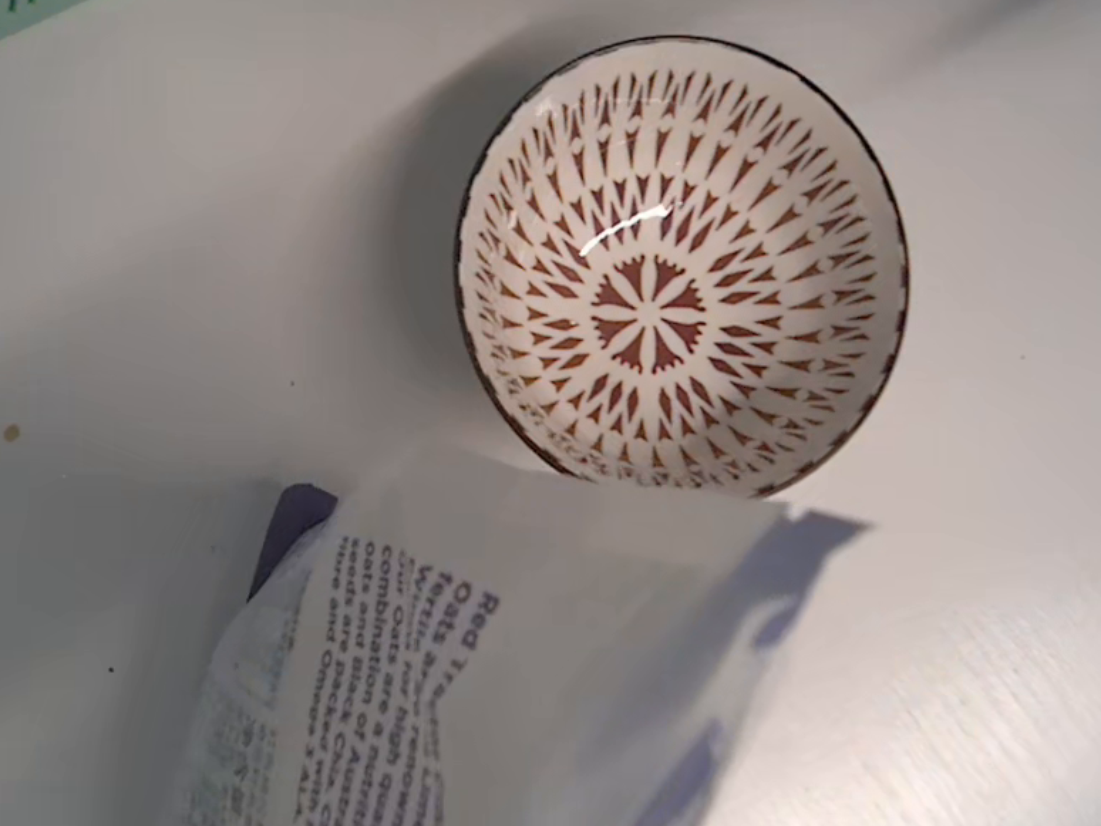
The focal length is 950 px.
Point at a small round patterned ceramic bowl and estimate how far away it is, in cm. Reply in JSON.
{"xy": [677, 249], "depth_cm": 28.3}
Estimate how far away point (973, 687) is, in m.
0.28
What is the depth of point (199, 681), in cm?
27.4
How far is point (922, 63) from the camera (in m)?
0.31
